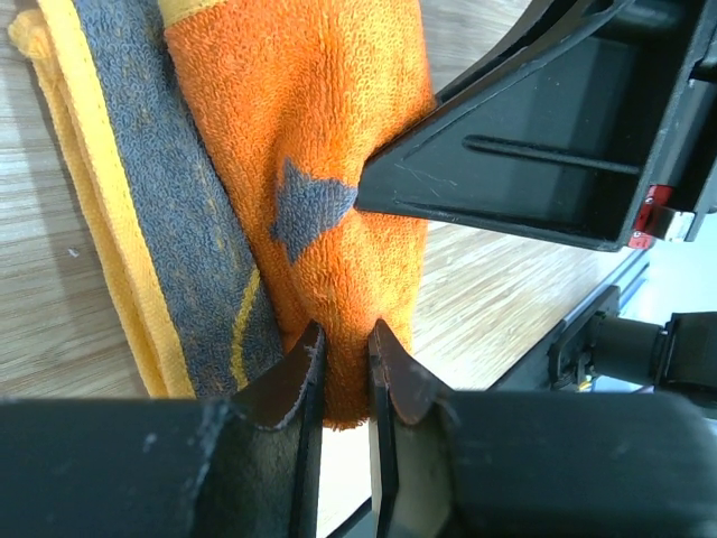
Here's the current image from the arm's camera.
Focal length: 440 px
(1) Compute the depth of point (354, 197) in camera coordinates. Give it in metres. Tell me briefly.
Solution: From where the picture was taken, point (354, 197) is about 0.125 m away.
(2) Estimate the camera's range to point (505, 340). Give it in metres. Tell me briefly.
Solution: Relative to the camera, point (505, 340) sits at a depth of 0.325 m.
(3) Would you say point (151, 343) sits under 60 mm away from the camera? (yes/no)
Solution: No
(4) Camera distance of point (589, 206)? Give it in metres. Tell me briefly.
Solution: Point (589, 206) is at a depth of 0.135 m.
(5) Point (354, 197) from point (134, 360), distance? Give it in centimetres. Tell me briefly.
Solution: The real-world distance between point (354, 197) and point (134, 360) is approximately 8.0 cm.
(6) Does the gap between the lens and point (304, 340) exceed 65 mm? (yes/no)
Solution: Yes
